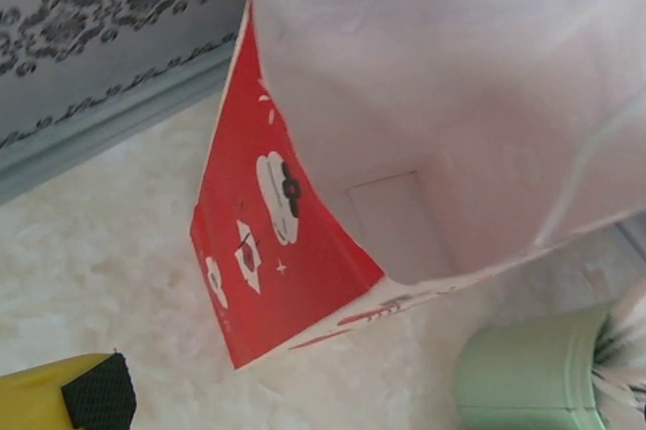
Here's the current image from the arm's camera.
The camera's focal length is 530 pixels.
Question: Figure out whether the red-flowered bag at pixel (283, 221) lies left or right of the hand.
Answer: left

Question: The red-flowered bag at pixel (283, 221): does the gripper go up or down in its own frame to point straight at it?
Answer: down

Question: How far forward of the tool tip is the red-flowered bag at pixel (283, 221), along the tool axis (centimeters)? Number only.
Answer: 11.9

